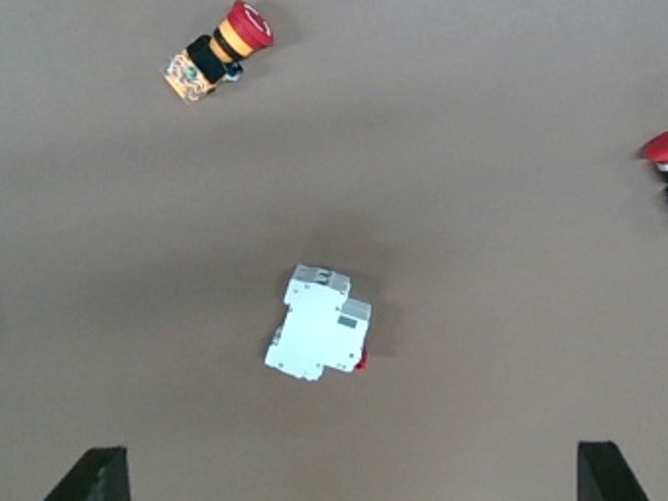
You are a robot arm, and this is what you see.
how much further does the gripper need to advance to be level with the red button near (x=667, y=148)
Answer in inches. About 15.2 inches.
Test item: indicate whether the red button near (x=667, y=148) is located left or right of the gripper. Right for the red button near (x=667, y=148).
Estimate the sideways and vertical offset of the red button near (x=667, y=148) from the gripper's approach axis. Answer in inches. Go 8.0 inches right and 1.5 inches up.
